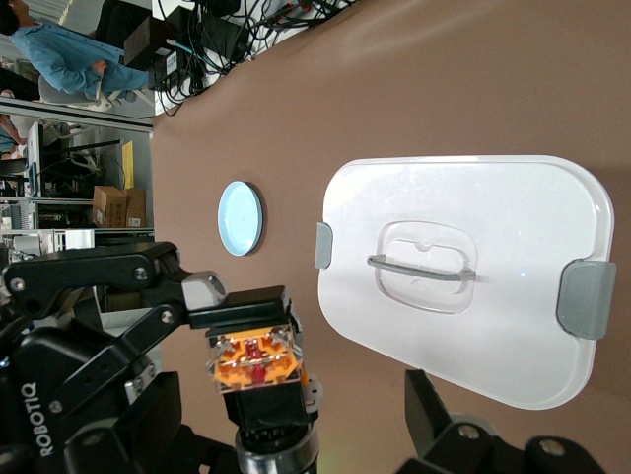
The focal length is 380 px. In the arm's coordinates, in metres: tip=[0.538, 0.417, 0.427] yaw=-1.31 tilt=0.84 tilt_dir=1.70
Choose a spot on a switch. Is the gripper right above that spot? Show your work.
Switch: at (254, 362)
Going straight down, the gripper lands at: (292, 377)
Gap right in the picture ≈ 0.000 m
Gap up in the picture ≈ 0.010 m
Picture right, in the arm's axes = (cos(yaw), sin(yaw)) = (cos(-1.31), sin(-1.31)) = (0.258, -0.966)
Picture up, in the arm's axes = (-sin(yaw), cos(yaw)) = (0.966, 0.258)
Move = gap right · picture right + gap up · picture up = 0.000 · (0.258, -0.966) + 0.010 · (0.966, 0.258) = (0.010, 0.003) m
Target = tip + move = (0.538, 0.417) + (0.010, 0.003) = (0.548, 0.420) m
Length of the move = √(0.010² + 0.003²) = 0.010 m
Lined up (within 0.02 m)? 0.010 < 0.02, so yes
